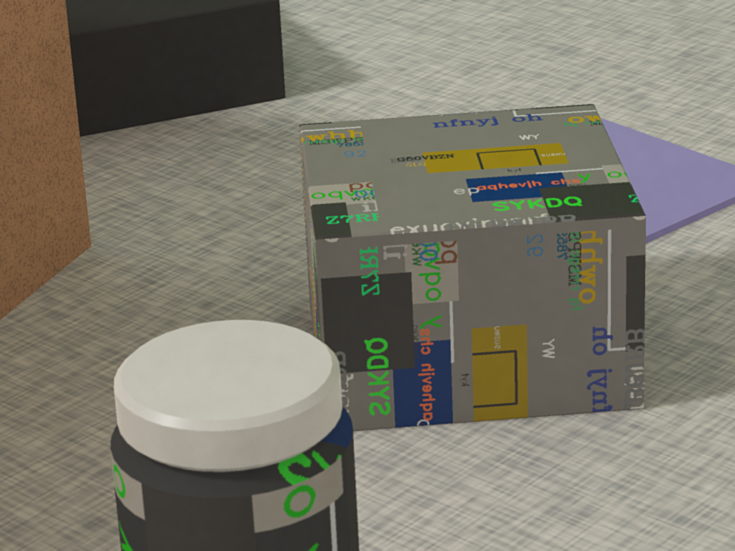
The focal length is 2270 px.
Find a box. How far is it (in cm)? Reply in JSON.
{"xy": [475, 265], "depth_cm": 75.1}
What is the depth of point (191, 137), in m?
1.020
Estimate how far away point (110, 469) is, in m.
0.759
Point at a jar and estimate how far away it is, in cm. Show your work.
Pixel: (233, 443)
Opposite edges: (112, 435), (352, 435)
Apparent span = 352 − 112 = 240 px
True span ≈ 6.4 cm
Depth = focal length × true span ÷ apparent span = 2270 × 6.4 ÷ 240 = 60.5 cm
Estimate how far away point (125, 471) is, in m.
0.587
